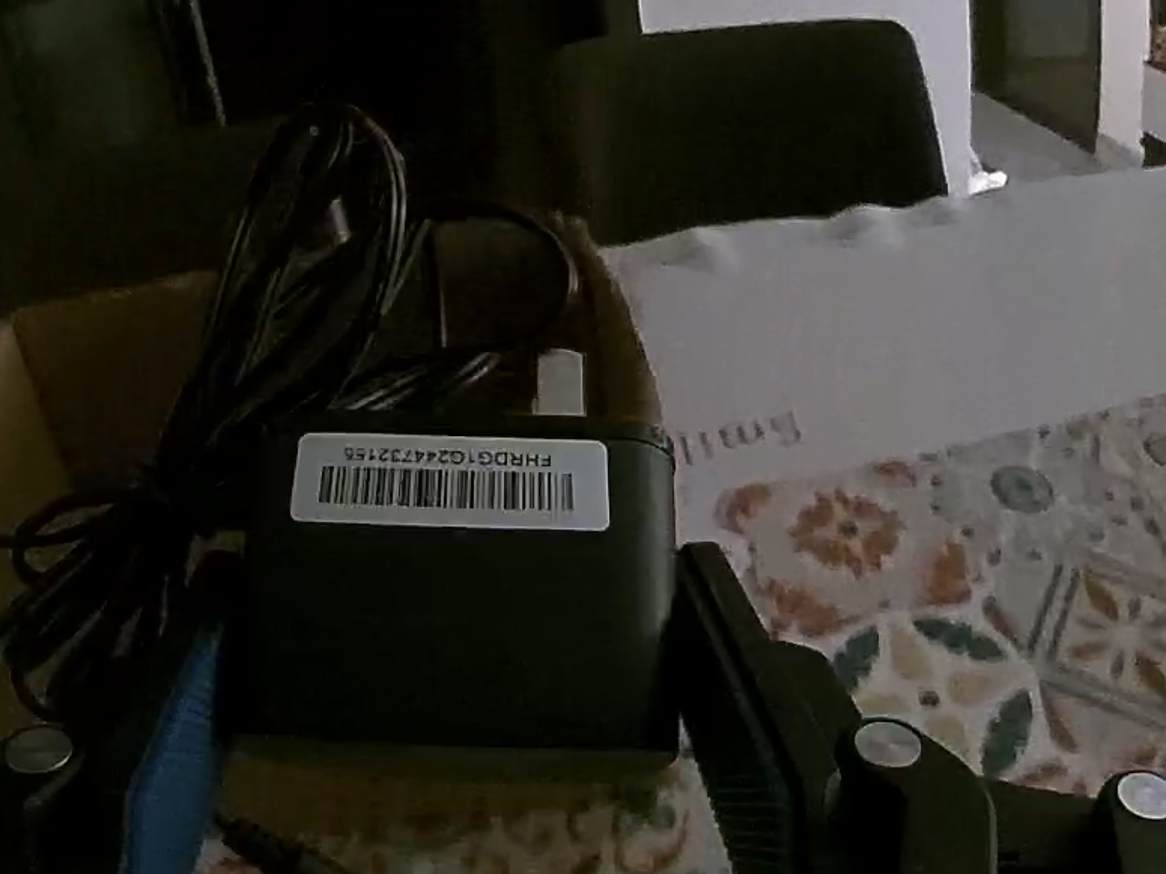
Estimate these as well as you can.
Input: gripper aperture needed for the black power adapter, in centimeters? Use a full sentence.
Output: Edge to edge, the black power adapter spans 4.7 cm.
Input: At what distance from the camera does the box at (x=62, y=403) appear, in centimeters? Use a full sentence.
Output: The distance between the lens and the box at (x=62, y=403) is 35.6 cm.
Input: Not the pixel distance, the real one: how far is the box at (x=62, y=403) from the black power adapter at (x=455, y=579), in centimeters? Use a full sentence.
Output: The direct distance between the box at (x=62, y=403) and the black power adapter at (x=455, y=579) works out to 30.4 cm.
